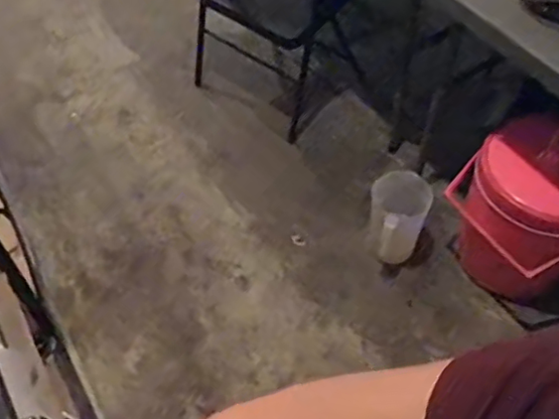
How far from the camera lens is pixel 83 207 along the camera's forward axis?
5.980 ft

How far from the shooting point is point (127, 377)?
61.68 inches

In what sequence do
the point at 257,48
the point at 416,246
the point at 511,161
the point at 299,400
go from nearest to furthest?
the point at 299,400, the point at 511,161, the point at 416,246, the point at 257,48

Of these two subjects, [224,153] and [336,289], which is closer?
[336,289]

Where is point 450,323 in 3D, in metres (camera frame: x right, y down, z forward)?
(0.478, 0.318, 1.686)

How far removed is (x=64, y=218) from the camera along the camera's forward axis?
70.72 inches

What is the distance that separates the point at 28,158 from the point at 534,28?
66.89 inches

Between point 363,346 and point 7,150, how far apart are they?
4.602 ft

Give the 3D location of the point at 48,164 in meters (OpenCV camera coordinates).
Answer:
(-0.808, -0.158, 2.154)

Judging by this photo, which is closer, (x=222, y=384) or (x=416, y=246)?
(x=222, y=384)

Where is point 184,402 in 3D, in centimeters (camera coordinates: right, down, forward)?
(-23.6, 47.9, 151.6)

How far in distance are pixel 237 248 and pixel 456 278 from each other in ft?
2.12

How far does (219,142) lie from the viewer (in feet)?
7.02

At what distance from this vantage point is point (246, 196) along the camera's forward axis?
2001 millimetres

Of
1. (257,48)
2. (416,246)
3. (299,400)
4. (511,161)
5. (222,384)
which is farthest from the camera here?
(257,48)

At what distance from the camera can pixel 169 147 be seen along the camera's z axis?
2.01 m

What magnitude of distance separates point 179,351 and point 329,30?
1172mm

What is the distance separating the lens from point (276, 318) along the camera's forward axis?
1.62 meters

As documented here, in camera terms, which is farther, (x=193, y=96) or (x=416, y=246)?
(x=193, y=96)

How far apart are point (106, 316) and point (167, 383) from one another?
286mm

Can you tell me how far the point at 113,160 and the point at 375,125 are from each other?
2.853 ft

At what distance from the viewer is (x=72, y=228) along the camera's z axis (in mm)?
1796

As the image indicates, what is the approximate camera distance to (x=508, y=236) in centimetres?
143.2
